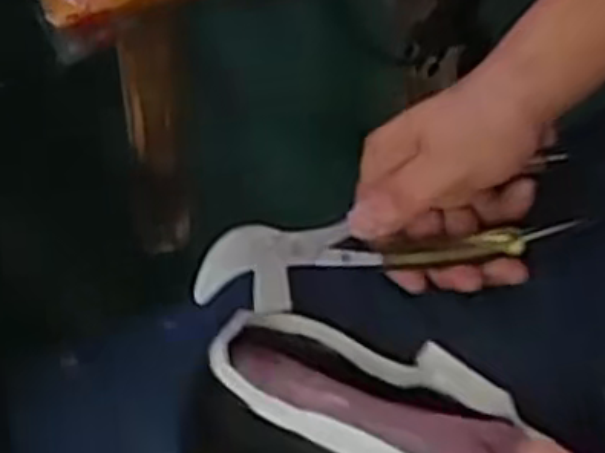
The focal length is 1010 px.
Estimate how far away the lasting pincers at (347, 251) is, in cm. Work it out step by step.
Opposite edges: (193, 288), (581, 192)
Actual size: about 20.0 cm
Size in the image = sqrt((581 - 193)^2 + (288 - 192)^2) = 400 px
Depth = focal length * actual size / size in the image = 1010 * 20.0 / 400 = 50.5 cm
